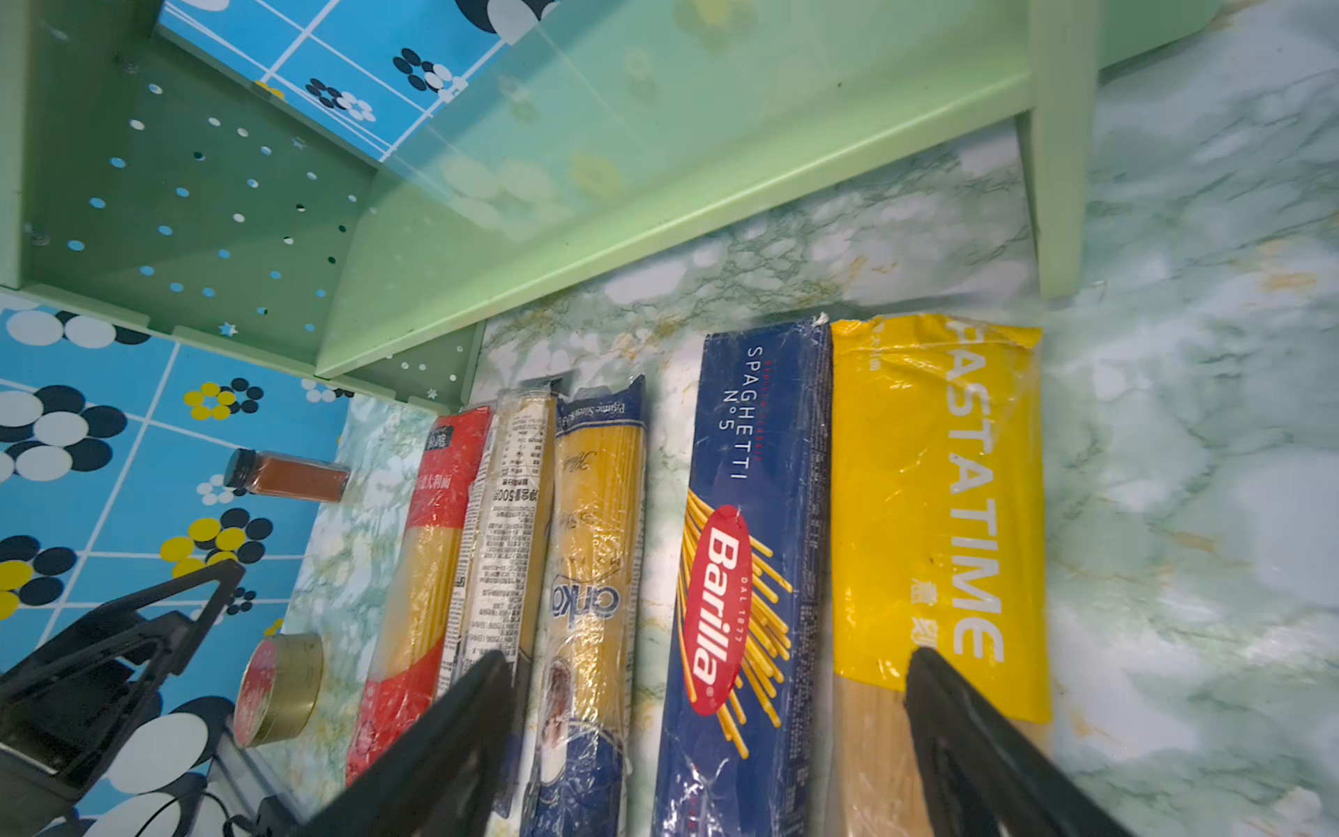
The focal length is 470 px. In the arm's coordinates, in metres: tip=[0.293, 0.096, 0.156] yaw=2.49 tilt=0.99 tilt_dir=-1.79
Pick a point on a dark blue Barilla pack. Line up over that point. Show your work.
Dark blue Barilla pack: at (736, 727)
Going straight down, the gripper lands at: (859, 643)
Error right in the picture ≈ -0.053 m
Error up in the picture ≈ -0.030 m
Picture right, in the arm's axes = (cos(yaw), sin(yaw)) = (cos(2.49), sin(2.49)) = (-0.795, 0.606)
Picture up, in the arm's axes = (-sin(yaw), cos(yaw)) = (-0.606, -0.795)
Move = error right × picture right + error up × picture up = -0.053 × (-0.795, 0.606) + (-0.030) × (-0.606, -0.795) = (0.060, -0.008) m
Goal = tip + move = (0.293, 0.096) + (0.060, -0.008) = (0.353, 0.088) m
Distance to move = √(0.060² + (-0.008)²) = 0.061 m
Lined up to begin with (within 0.02 m)? 0.061 ≥ 0.02, so no
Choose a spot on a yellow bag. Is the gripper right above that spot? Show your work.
Yellow bag: at (936, 411)
Going straight down, the gripper lands at: (859, 643)
Error right in the picture ≈ 0.043 m
Error up in the picture ≈ 0.083 m
Picture right, in the arm's axes = (cos(yaw), sin(yaw)) = (cos(2.49), sin(2.49)) = (-0.795, 0.606)
Picture up, in the arm's axes = (-sin(yaw), cos(yaw)) = (-0.606, -0.795)
Move = error right × picture right + error up × picture up = 0.043 × (-0.795, 0.606) + 0.083 × (-0.606, -0.795) = (-0.084, -0.040) m
Goal = tip + move = (0.293, 0.096) + (-0.084, -0.040) = (0.209, 0.056) m
Distance to move = √((-0.084)² + (-0.040)²) = 0.093 m
Lined up (within 0.02 m)? 0.093 ≥ 0.02, so no
